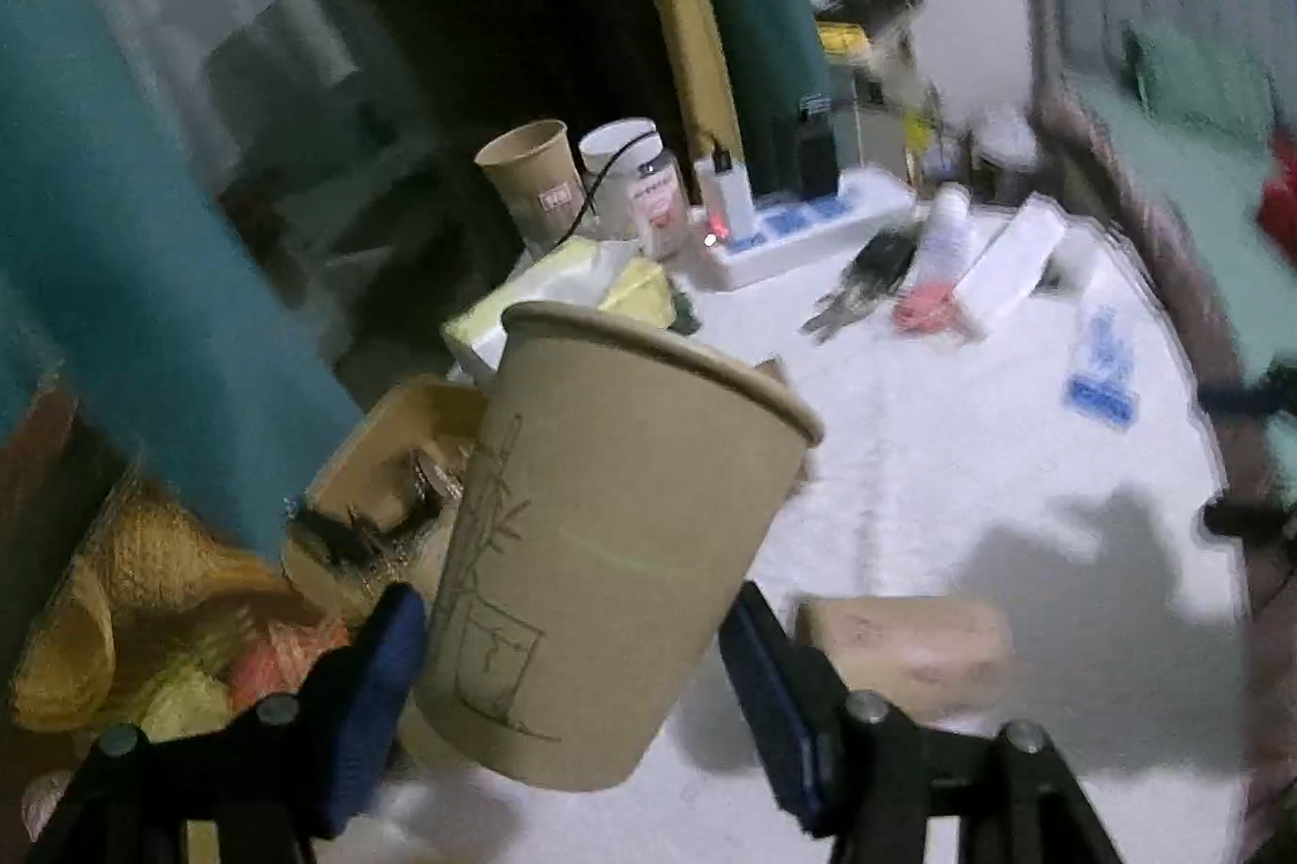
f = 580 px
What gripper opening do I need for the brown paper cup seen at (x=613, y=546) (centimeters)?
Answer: Somewhere near 5.5 centimeters.
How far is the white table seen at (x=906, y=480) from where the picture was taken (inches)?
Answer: It's 11.7 inches away.
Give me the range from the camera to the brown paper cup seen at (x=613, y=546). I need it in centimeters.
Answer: Roughly 9.5 centimeters.
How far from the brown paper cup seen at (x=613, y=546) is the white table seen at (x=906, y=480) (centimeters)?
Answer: Somewhere around 27.8 centimeters.
